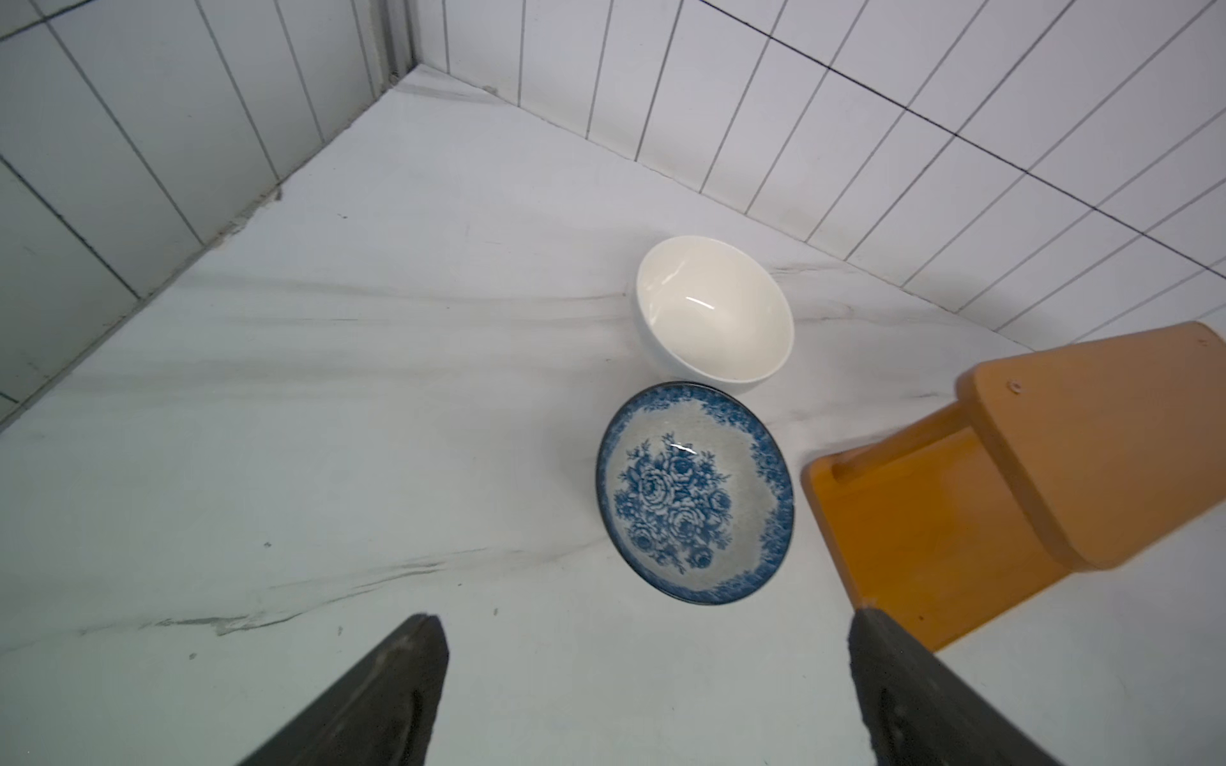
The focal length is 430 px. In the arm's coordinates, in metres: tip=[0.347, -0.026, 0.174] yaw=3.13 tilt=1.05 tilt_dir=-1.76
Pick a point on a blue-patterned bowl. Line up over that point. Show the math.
Blue-patterned bowl: at (691, 469)
Spot straight below the gripper: (541, 649)
Gap right in the picture ≈ 0.088 m
Gap up in the picture ≈ 0.100 m
Picture right, in the arm's axes = (cos(yaw), sin(yaw)) = (cos(3.13), sin(3.13)) = (-1.000, 0.012)
Picture up, in the arm's axes = (-sin(yaw), cos(yaw)) = (-0.012, -1.000)
Move = gap right × picture right + gap up × picture up = 0.088 × (-1.000, 0.012) + 0.100 × (-0.012, -1.000) = (-0.089, -0.099) m
Target = tip + move = (0.347, -0.026) + (-0.089, -0.099) = (0.258, -0.125) m
Distance to move = √((-0.089)² + (-0.099)²) = 0.133 m
Lined up to begin with (within 0.02 m)? 0.133 ≥ 0.02, so no
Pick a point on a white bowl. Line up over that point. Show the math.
White bowl: at (712, 315)
Spot straight below the gripper: (541, 649)
Gap right in the picture ≈ 0.109 m
Gap up in the picture ≈ 0.221 m
Picture right, in the arm's axes = (cos(yaw), sin(yaw)) = (cos(3.13), sin(3.13)) = (-1.000, 0.012)
Picture up, in the arm's axes = (-sin(yaw), cos(yaw)) = (-0.012, -1.000)
Move = gap right × picture right + gap up × picture up = 0.109 × (-1.000, 0.012) + 0.221 × (-0.012, -1.000) = (-0.112, -0.220) m
Target = tip + move = (0.347, -0.026) + (-0.112, -0.220) = (0.235, -0.246) m
Distance to move = √((-0.112)² + (-0.220)²) = 0.247 m
Lined up to begin with (within 0.02 m)? 0.247 ≥ 0.02, so no
